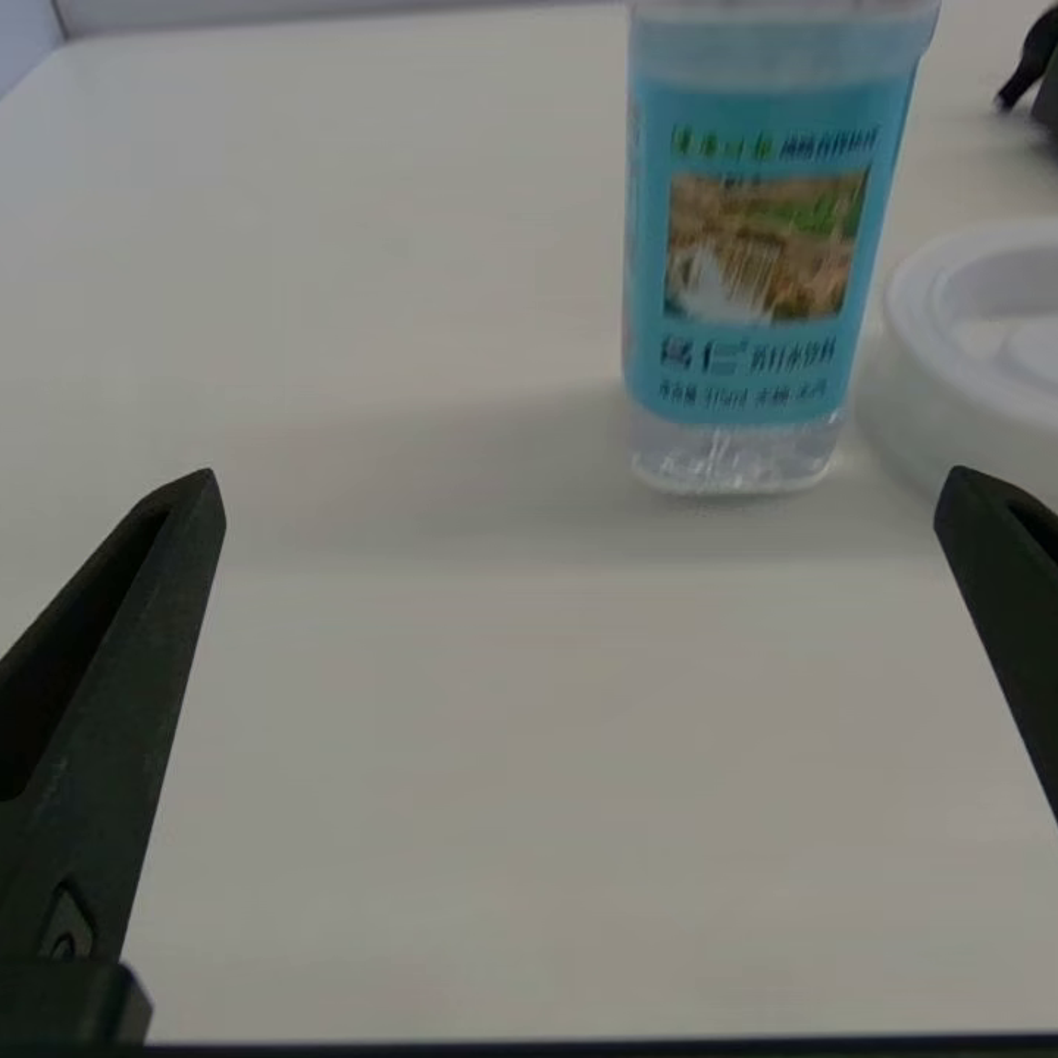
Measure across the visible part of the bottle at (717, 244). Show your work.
Actual size ≈ 5.5 cm
Endpoints: (627, 243), (876, 248)
Size in pixels = √((876 − 627)² + (248 − 243)²) = 249 px
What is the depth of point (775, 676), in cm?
21.2
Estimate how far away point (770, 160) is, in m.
0.189
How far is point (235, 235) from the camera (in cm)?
37.8
